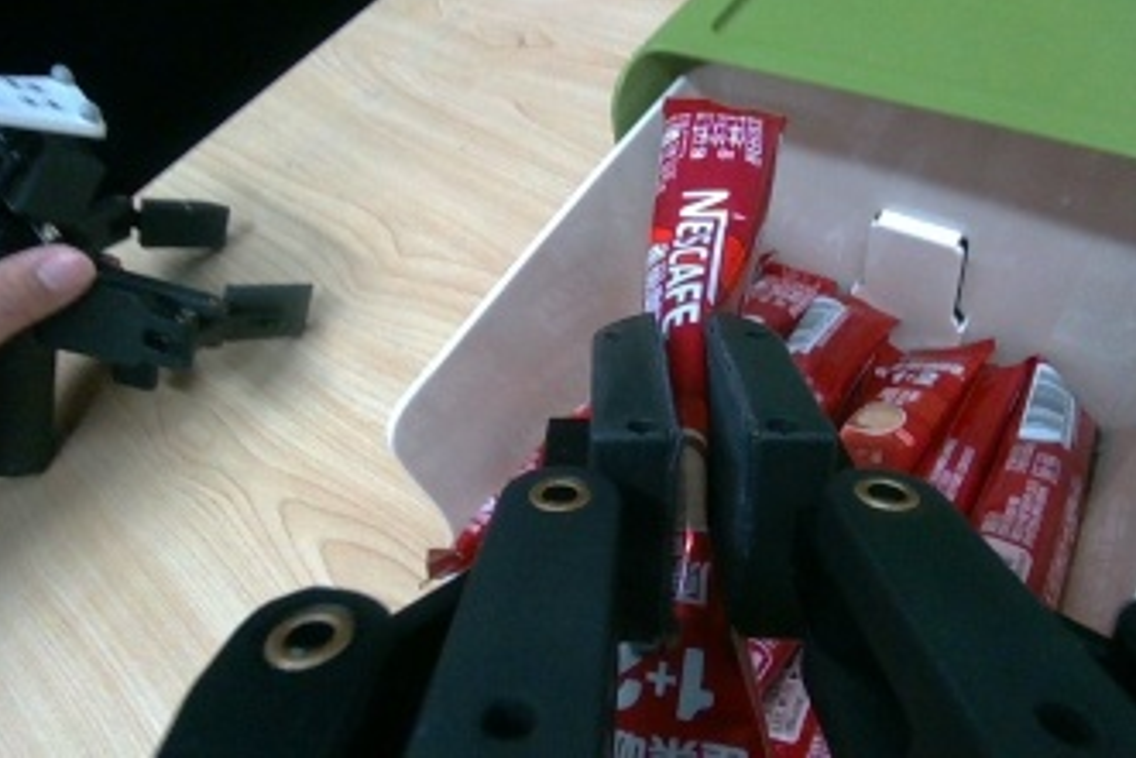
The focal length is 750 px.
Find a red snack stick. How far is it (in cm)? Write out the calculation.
Location: (914, 389)
Opposite edges: (868, 368), (949, 419)
Apparent size = sqrt((949 - 868)^2 + (419 - 368)^2) = 96 px
True size: about 2.6 cm
Depth = focal length * true size / apparent size = 750 * 2.6 / 96 = 20.3 cm
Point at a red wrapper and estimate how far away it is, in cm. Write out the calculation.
Location: (722, 142)
Opposite edges: (648, 256), (746, 273)
Apparent size = sqrt((746 - 648)^2 + (273 - 256)^2) = 99 px
True size: about 1.7 cm
Depth = focal length * true size / apparent size = 750 * 1.7 / 99 = 12.9 cm
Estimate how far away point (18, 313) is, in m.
0.258
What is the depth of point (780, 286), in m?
0.241
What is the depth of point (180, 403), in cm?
33.5
